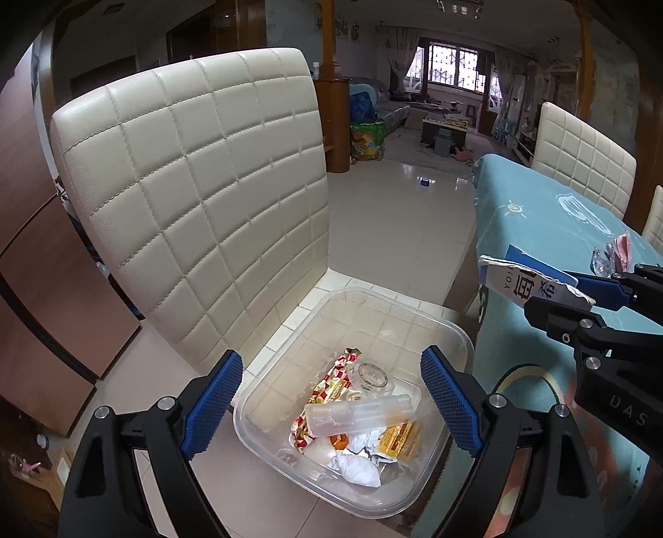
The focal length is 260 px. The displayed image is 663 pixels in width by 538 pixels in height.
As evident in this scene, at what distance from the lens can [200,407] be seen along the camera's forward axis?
6.9 centimetres

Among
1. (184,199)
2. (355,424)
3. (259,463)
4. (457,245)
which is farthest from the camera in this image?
(457,245)

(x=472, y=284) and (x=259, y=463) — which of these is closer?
(x=472, y=284)

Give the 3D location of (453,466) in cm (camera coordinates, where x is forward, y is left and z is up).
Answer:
(13.7, -9.1, -13.9)

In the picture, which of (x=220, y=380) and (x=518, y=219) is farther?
(x=518, y=219)

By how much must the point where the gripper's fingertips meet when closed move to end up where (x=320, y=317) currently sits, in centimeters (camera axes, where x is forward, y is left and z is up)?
(22.9, 1.7, -1.7)

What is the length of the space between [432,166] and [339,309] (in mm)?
2506

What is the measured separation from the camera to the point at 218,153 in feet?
0.841

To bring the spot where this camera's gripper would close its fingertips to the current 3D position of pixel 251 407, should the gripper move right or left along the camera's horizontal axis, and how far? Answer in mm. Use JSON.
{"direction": "left", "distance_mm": 94}

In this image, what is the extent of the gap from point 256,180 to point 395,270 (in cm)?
104.5

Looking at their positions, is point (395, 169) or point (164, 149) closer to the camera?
point (164, 149)

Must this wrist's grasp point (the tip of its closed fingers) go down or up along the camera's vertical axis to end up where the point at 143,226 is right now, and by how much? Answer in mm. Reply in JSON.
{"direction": "up", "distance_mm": 89}

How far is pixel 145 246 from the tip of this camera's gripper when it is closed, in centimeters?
21.2

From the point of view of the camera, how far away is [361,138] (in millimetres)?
2165

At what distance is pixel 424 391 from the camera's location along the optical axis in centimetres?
38.8

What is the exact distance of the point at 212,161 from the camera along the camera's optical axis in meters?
0.252

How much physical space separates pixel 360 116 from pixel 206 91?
7.960ft

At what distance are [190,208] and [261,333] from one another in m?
0.281

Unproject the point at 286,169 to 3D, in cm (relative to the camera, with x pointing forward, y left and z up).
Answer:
(36.1, 7.0, 17.2)

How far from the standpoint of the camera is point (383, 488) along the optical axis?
26.9 cm

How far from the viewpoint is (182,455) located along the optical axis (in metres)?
0.049

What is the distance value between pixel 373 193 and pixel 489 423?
1.944 m

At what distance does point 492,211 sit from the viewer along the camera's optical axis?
0.305 m

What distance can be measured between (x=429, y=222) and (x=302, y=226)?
136.2cm

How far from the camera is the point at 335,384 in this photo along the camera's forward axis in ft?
1.334

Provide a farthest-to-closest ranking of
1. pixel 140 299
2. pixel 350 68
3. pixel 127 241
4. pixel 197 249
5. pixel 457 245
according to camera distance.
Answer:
pixel 350 68 → pixel 457 245 → pixel 197 249 → pixel 140 299 → pixel 127 241

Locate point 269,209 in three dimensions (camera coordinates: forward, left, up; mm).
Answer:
(365, 94, 108)
